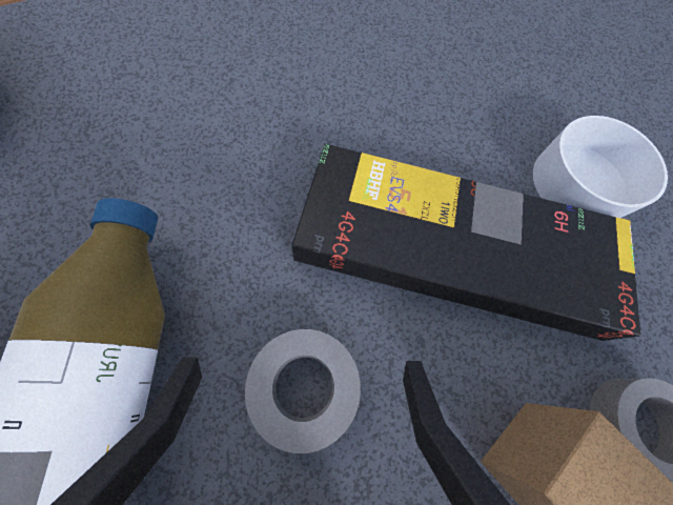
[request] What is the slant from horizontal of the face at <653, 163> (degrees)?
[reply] 88°.
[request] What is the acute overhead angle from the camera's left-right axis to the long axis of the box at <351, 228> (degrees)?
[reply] 14°.
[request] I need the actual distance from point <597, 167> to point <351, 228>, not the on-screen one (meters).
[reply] 0.209 m.
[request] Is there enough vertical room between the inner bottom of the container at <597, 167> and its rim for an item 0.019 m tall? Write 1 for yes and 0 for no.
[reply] 1
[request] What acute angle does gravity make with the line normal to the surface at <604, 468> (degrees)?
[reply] 0°.
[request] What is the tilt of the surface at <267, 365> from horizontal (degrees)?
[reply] 0°.
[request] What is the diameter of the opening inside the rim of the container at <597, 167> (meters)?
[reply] 0.070 m.
